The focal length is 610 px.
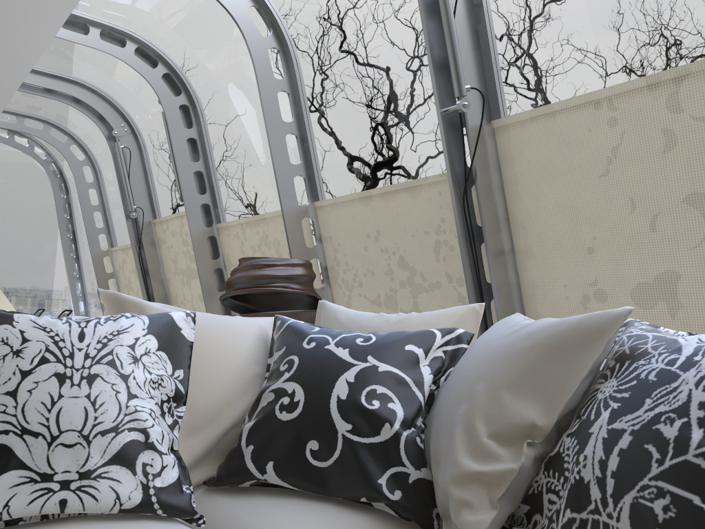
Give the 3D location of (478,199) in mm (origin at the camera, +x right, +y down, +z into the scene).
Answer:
(617, -320, 3000)

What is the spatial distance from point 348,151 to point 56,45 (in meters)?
3.23

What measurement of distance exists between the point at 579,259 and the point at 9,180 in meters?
8.55

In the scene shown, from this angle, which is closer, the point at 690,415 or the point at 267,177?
the point at 690,415

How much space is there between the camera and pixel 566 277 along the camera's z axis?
288 cm

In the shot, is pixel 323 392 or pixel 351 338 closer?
pixel 323 392

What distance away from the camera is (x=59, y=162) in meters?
8.77

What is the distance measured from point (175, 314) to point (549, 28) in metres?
2.16

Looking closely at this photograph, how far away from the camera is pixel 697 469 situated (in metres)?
0.89

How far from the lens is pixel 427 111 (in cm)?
342

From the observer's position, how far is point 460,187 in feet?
9.92

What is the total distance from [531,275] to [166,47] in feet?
12.3

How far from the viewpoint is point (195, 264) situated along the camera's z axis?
603cm

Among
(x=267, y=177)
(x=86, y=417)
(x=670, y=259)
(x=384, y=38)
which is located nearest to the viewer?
(x=86, y=417)

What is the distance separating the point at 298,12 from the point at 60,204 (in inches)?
250

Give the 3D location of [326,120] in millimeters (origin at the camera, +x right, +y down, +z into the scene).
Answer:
(-174, -970, 4126)

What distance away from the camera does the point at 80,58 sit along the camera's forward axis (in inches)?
224

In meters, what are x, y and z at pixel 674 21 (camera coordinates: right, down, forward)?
(1.25, -0.95, 2.37)

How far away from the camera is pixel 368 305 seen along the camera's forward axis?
13.3 feet

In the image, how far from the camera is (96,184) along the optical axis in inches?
310

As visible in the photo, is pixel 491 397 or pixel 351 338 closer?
pixel 491 397

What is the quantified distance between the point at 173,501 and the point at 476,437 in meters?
0.63

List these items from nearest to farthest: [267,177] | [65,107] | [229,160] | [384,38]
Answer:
[384,38] → [267,177] → [229,160] → [65,107]
